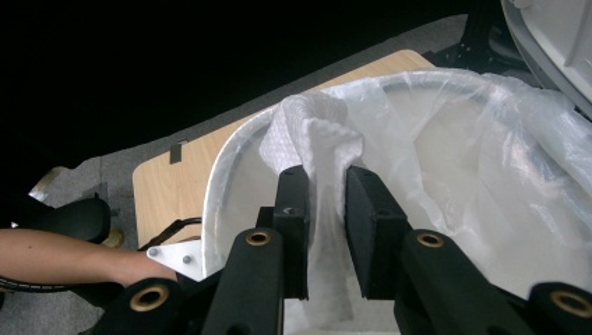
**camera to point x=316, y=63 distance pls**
53.6in.

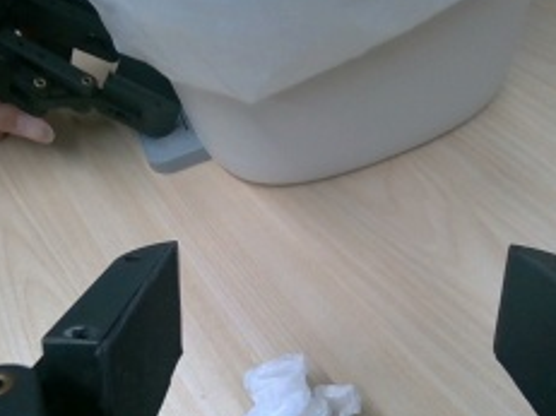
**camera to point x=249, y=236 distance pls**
10.2in.

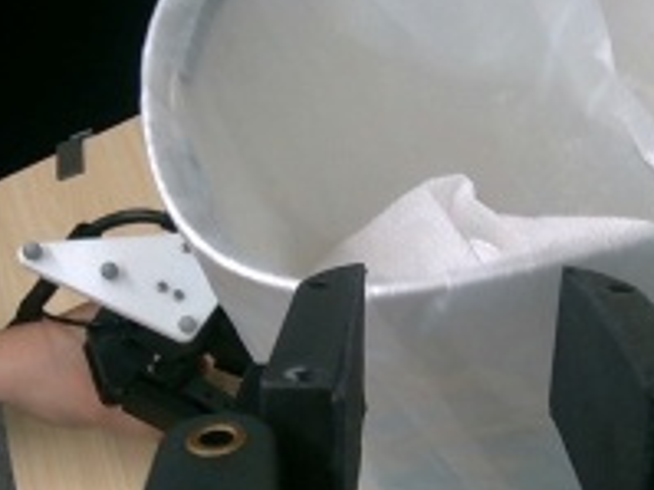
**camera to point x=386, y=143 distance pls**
11.4in.

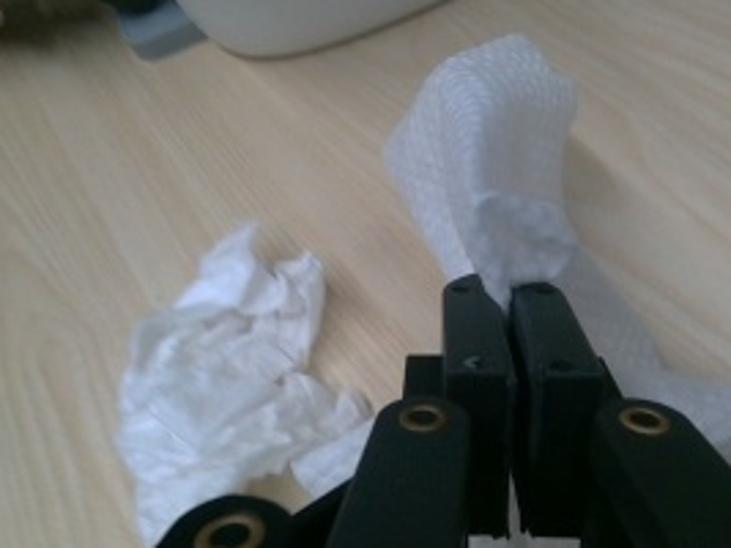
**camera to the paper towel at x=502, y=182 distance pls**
4.9in.

